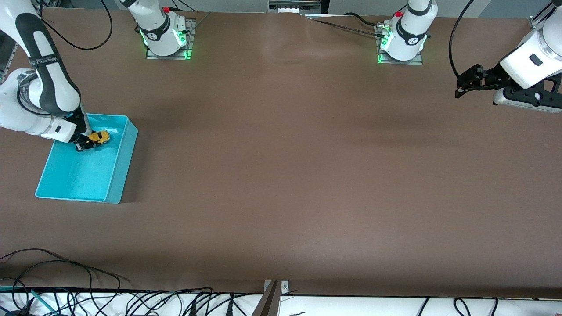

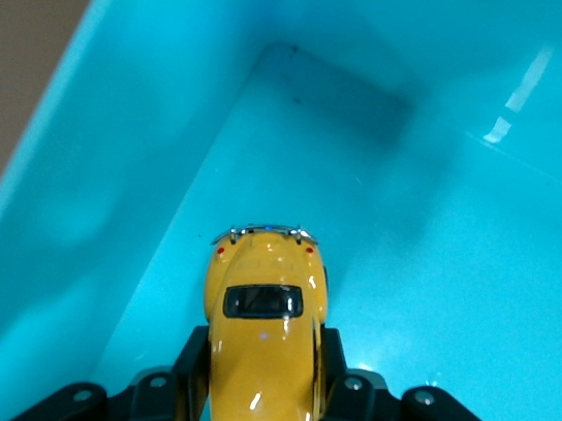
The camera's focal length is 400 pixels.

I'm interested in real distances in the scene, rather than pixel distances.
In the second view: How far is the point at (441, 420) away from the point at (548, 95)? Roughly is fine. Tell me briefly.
Straight line: 110 millimetres.

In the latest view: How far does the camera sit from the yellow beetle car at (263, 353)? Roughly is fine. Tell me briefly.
Approximately 127 millimetres.

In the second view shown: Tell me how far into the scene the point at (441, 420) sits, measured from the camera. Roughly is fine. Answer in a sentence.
It's 97 millimetres away.

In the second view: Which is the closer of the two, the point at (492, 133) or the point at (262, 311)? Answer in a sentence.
The point at (262, 311) is closest.

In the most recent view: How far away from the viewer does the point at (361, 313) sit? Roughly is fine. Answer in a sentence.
It's roughly 190 millimetres from the lens.

